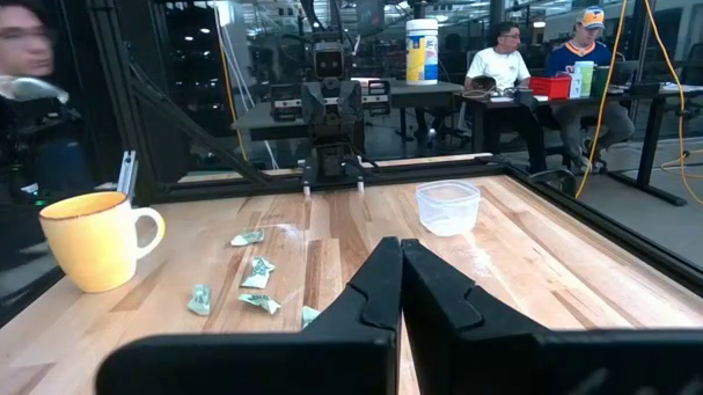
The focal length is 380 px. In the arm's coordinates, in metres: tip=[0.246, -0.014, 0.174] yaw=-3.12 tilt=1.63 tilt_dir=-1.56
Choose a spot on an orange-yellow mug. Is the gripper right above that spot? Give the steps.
Orange-yellow mug: at (88, 222)
Going straight down, the gripper lands: below the picture
Offset right in the picture ≈ -0.330 m
Offset up in the picture ≈ 0.287 m
Picture right, in the arm's axes = (cos(yaw), sin(yaw)) = (cos(-3.12), sin(-3.12)) = (-1.000, -0.022)
Picture up, in the arm's axes = (-sin(yaw), cos(yaw)) = (0.022, -1.000)
Move = offset right × picture right + offset up × picture up = -0.330 × (-1.000, -0.022) + 0.287 × (0.022, -1.000) = (0.336, -0.280) m
Target = tip + move = (0.246, -0.014) + (0.336, -0.280) = (0.582, -0.294) m
Length of the move = √(0.336² + (-0.280)²) = 0.437 m
Lined up (within 0.02 m)? 0.437 ≥ 0.02, so no
